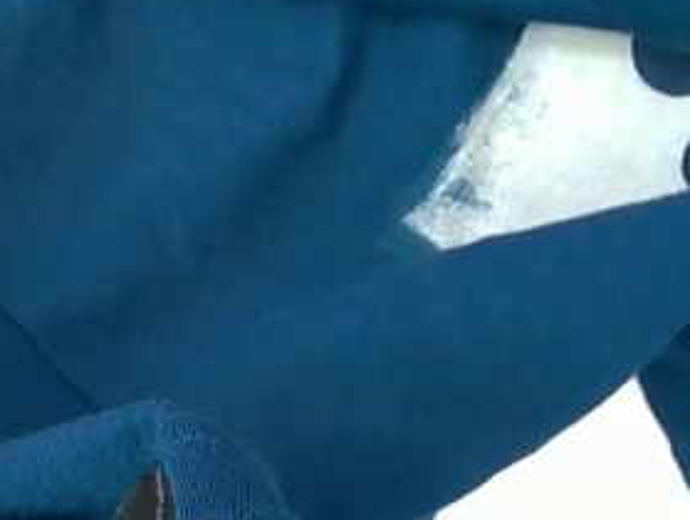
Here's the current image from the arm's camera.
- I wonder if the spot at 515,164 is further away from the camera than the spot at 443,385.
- Yes
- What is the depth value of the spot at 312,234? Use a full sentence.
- The scene depth at the spot at 312,234 is 0.266 m.
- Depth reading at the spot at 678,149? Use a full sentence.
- In camera coordinates, the spot at 678,149 has a depth of 0.249 m.
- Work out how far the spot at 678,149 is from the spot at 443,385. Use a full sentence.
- The spot at 678,149 and the spot at 443,385 sit about 0.084 m from each other.
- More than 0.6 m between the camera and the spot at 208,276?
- No
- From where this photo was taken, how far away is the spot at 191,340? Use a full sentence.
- The estimated depth of the spot at 191,340 from the camera is 0.248 m.
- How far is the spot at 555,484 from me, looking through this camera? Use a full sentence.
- As far as I can tell, the spot at 555,484 is 0.266 m from the camera.
